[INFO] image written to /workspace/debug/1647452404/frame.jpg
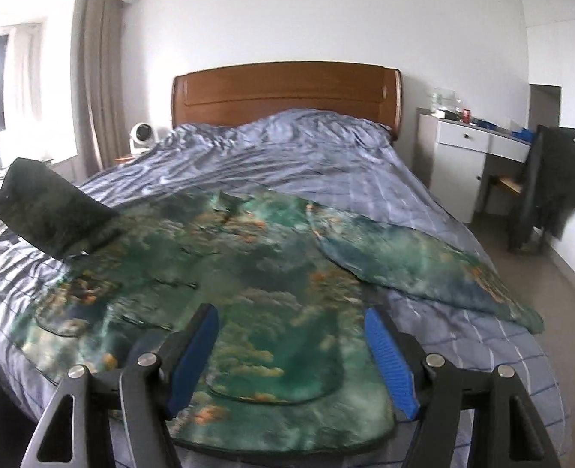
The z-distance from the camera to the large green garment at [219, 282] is 0.3 m.
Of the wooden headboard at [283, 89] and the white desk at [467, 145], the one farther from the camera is the wooden headboard.
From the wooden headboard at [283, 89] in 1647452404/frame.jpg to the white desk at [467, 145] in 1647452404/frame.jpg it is 1.4 m.
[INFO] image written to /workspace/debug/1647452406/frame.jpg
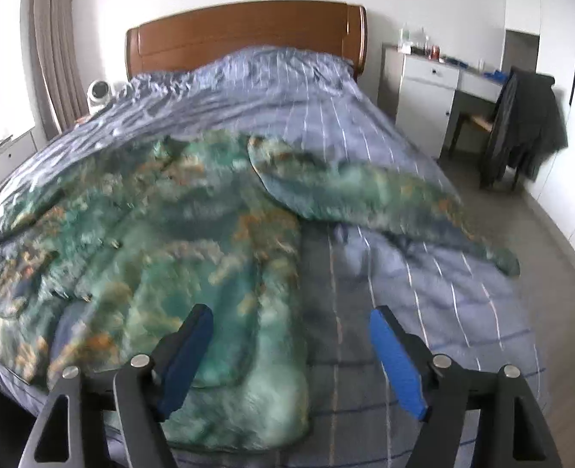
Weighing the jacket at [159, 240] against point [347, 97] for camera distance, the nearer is the jacket at [159, 240].
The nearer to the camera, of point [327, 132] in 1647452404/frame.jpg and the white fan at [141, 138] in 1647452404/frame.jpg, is point [327, 132] in 1647452404/frame.jpg.
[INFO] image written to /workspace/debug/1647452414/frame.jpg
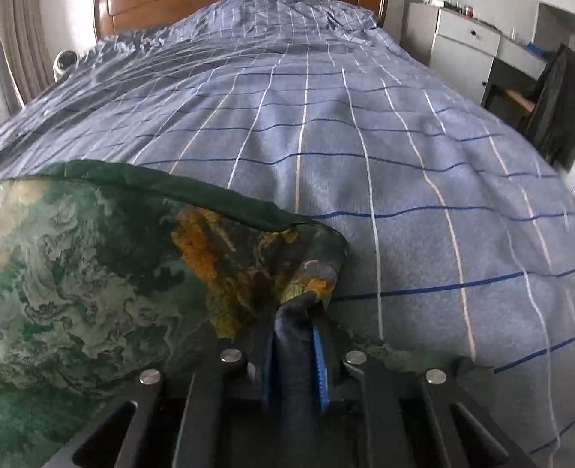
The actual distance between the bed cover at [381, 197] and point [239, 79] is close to 0.3 m.
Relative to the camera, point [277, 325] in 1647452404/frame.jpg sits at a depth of 0.3 m.
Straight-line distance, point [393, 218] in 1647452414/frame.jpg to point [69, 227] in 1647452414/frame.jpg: 0.2 m.
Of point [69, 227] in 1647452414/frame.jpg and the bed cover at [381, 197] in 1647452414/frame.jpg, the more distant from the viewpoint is the bed cover at [381, 197] in 1647452414/frame.jpg.
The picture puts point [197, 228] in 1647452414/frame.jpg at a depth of 0.1 m.
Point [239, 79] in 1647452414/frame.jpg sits 0.3 m from the camera.
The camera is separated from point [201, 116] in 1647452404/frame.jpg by 1.9 m.
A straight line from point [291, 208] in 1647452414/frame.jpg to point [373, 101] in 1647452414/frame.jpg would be 0.2 m long.
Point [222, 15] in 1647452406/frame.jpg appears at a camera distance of 1.3 m.
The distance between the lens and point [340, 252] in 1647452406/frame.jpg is 0.3 m.
